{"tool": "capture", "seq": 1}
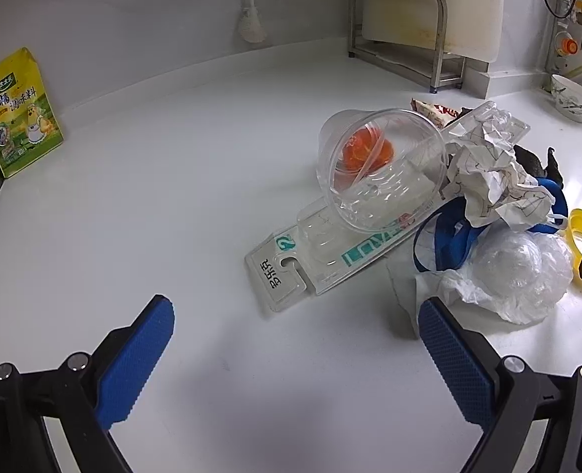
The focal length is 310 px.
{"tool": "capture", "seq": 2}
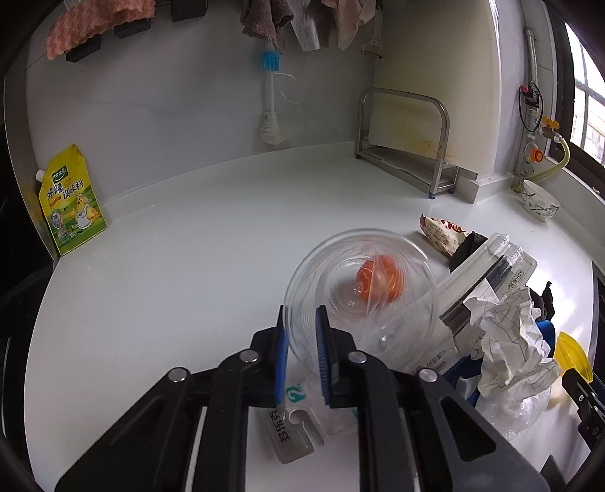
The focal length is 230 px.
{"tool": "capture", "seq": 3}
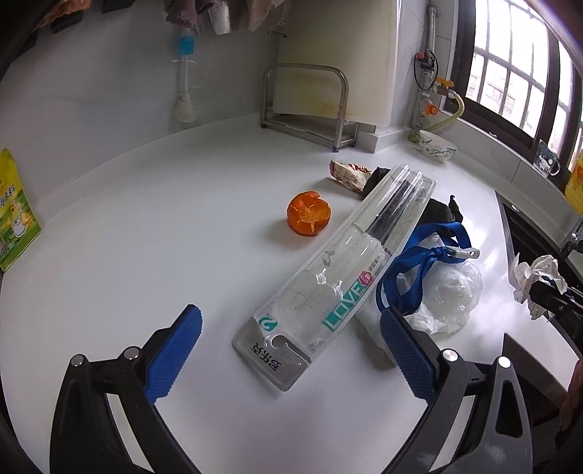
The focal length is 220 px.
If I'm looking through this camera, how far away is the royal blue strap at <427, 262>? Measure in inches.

5.8

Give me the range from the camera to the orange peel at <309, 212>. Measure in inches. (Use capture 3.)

8.2

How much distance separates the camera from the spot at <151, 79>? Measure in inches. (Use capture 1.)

15.5

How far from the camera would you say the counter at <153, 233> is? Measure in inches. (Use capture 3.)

8.2

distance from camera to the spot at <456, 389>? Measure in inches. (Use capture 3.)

1.8

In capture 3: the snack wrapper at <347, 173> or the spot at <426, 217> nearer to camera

spot at <426, 217>

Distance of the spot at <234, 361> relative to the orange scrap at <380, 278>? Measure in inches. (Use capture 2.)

5.2

